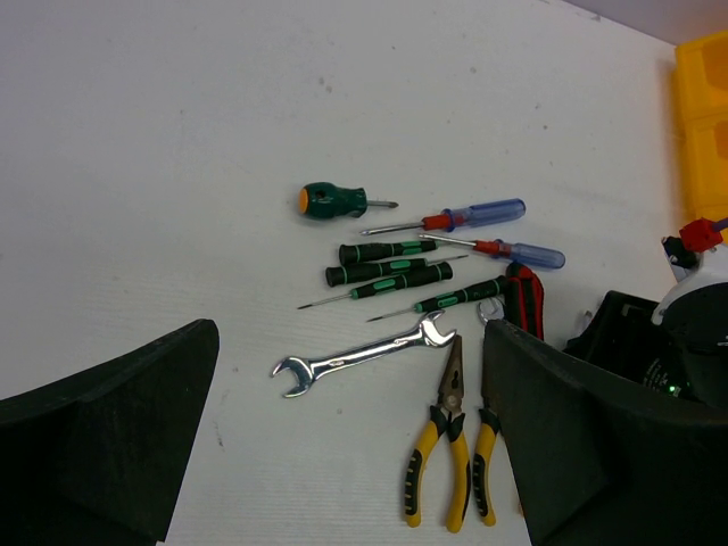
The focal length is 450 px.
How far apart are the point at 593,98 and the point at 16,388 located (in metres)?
0.660

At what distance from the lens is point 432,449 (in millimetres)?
381

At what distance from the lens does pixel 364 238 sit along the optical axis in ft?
1.356

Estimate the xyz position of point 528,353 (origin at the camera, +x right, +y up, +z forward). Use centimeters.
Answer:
(4.0, -1.8, 11.0)

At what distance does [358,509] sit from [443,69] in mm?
450

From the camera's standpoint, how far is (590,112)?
21.56 inches

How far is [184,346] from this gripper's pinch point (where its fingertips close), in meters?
0.052

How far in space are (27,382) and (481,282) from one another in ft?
1.228

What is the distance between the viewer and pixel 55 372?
31.5 cm

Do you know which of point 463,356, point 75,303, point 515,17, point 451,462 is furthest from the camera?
point 515,17

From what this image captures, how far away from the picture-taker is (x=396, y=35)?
1.595ft

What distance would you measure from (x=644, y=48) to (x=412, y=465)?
0.640m

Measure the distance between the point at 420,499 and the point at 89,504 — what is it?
331 millimetres

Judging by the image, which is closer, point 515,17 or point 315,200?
point 315,200

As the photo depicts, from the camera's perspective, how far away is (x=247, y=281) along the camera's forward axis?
14.61 inches

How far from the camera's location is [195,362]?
132mm

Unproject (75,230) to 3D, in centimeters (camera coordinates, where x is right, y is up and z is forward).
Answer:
(-22.6, 3.8, 34.2)

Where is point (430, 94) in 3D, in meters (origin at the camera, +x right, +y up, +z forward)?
(0.069, 0.200, 0.479)

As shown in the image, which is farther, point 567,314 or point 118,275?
point 567,314

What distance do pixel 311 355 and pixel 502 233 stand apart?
23.5cm

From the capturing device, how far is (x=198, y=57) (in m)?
0.409

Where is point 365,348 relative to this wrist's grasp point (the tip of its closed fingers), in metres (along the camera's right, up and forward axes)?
(0.005, -0.043, 0.235)

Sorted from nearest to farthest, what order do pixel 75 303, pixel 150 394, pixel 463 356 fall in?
pixel 150 394
pixel 75 303
pixel 463 356

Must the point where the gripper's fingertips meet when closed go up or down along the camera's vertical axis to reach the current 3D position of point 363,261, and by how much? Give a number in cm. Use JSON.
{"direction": "up", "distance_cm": 3.3}

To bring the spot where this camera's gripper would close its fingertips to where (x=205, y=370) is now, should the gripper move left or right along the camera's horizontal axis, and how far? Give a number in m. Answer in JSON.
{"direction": "left", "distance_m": 0.045}

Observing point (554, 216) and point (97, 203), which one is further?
point (554, 216)

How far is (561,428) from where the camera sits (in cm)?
9.1
